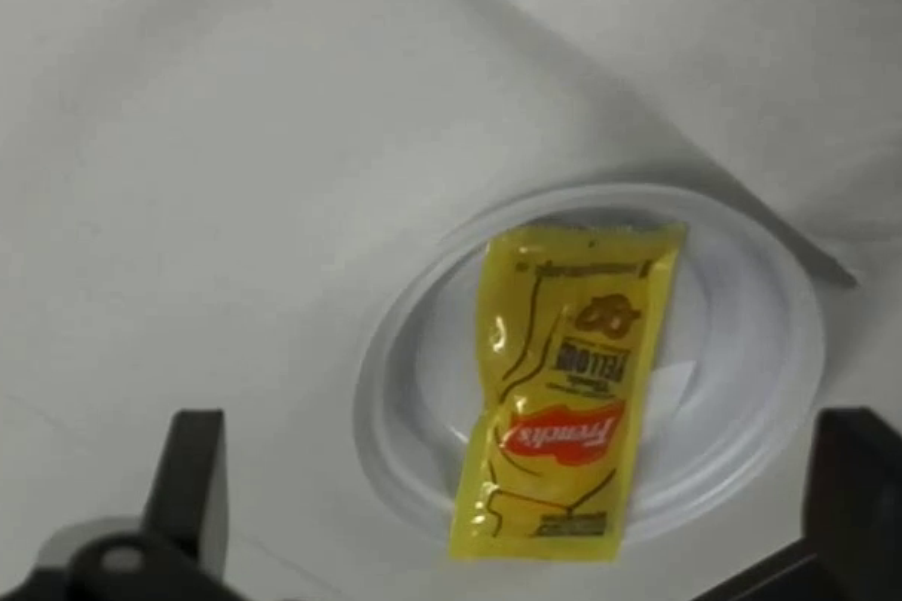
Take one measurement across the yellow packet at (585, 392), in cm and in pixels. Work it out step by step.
Physical span ≈ 3.4 cm
Edges: (480, 381), (644, 399)
Span in the image = √((644 - 480)² + (399 - 381)²) = 165 px
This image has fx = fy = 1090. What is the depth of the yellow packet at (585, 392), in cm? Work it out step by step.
Depth = focal length · physical span / span in the image = 1090 · 3.4 / 165 = 22.5 cm
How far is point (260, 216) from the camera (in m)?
0.201
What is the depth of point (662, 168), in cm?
20.4
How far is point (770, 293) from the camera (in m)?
0.221
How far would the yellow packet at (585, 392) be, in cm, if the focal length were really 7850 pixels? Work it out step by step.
Depth = focal length · physical span / span in the image = 7850 · 3.4 / 165 = 161.8 cm
